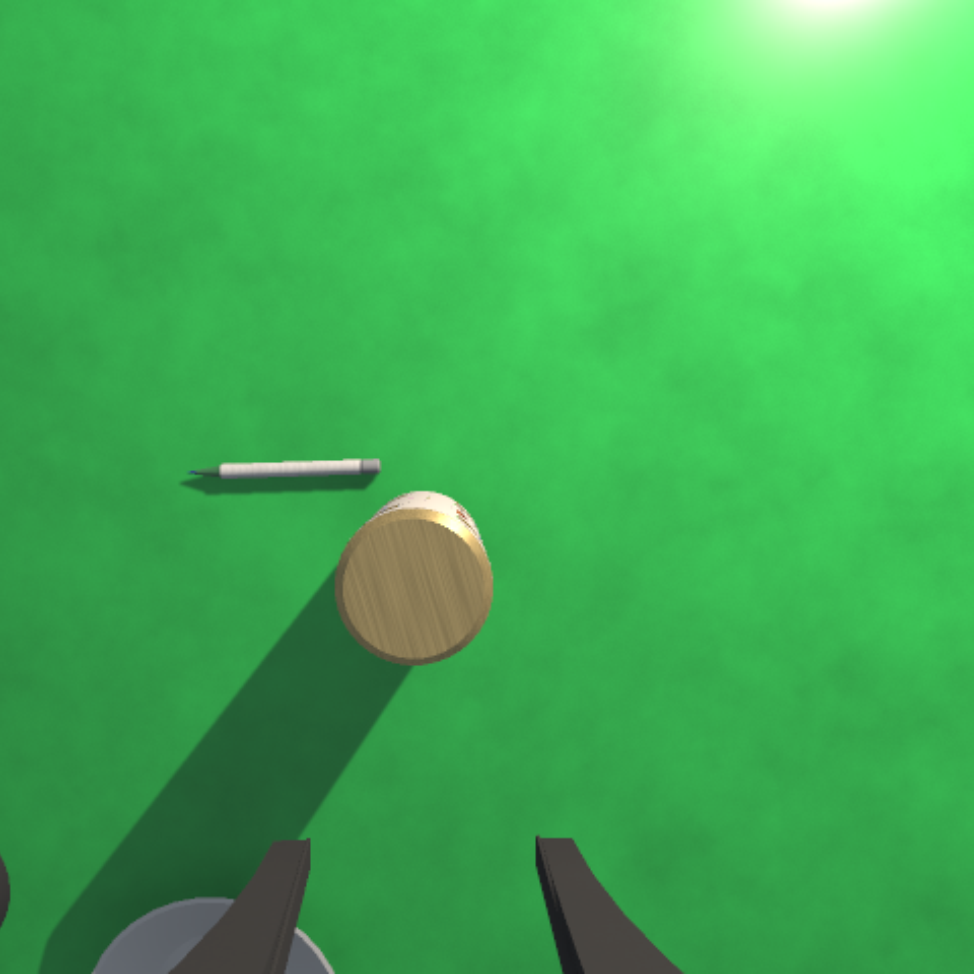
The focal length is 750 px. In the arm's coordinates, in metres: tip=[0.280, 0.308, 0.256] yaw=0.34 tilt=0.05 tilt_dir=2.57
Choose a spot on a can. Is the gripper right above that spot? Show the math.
Can: pixel (414, 581)
Where the gripper would land: (436, 623)
Offset right in the image ≈ -0.010 m
Offset up in the image ≈ 0.017 m
Image right, in the arm's axes = (cos(yaw), sin(yaw)) = (cos(0.34), sin(0.34)) = (0.943, 0.333)
Image up, in the arm's axes = (-sin(yaw), cos(yaw)) = (-0.333, 0.943)
Move = offset right × image right + offset up × image up = -0.010 × (0.943, 0.333) + 0.017 × (-0.333, 0.943) = (-0.015, 0.013) m
New position = tip + move = (0.280, 0.308) + (-0.015, 0.013) = (0.265, 0.321) m
Length of the move = √((-0.015)² + 0.013²) = 0.01985 m
Lined up (within 0.02 m)? 0.01985 < 0.02, so yes
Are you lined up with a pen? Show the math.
Pen: pixel (293, 469)
Where the gripper would land: (436, 623)
Offset right in the image ≈ -0.082 m
Offset up in the image ≈ 0.060 m
Image right, in the arm's axes = (cos(yaw), sin(yaw)) = (cos(0.34), sin(0.34)) = (0.943, 0.333)
Image up, in the arm's axes = (-sin(yaw), cos(yaw)) = (-0.333, 0.943)
Move = offset right × image right + offset up × image up = -0.082 × (0.943, 0.333) + 0.060 × (-0.333, 0.943) = (-0.097, 0.029) m
New position = tip + move = (0.280, 0.308) + (-0.097, 0.029) = (0.183, 0.337) m
Length of the move = √((-0.097)² + 0.029²) = 0.101 m
Lined up (within 0.02 m)? 0.101 ≥ 0.02, so no
